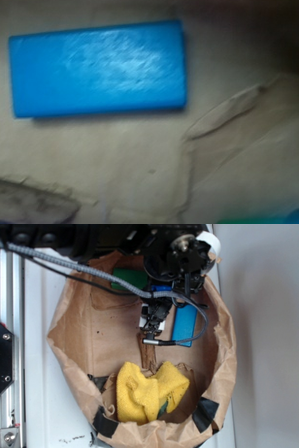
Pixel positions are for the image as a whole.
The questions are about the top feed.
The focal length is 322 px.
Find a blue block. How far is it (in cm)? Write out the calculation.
Location: (97, 68)
Edge pixels: (11, 75), (185, 64)
Apparent size = sqrt((185 - 11)^2 + (75 - 64)^2) = 174 px
Physical size ≈ 6.1 cm
Distance = focal length * physical size / apparent size = 322 * 6.1 / 174 = 11.3 cm
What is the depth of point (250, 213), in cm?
12.1
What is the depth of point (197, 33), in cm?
12.0
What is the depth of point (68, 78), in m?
0.110
